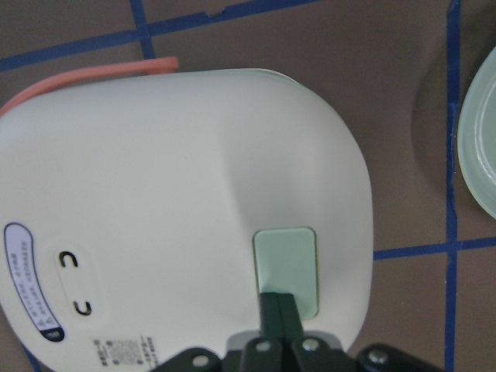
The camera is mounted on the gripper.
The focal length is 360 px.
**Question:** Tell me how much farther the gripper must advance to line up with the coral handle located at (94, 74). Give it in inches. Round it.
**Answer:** 1 inch

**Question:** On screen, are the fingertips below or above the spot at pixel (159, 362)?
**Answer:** Above

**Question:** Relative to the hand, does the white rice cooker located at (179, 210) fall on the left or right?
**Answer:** Left

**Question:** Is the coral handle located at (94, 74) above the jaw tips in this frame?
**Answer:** Yes

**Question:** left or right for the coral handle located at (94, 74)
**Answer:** Left

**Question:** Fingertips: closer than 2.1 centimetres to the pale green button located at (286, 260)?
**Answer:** No

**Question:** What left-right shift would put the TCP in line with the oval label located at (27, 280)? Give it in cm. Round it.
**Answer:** Left: 11 centimetres

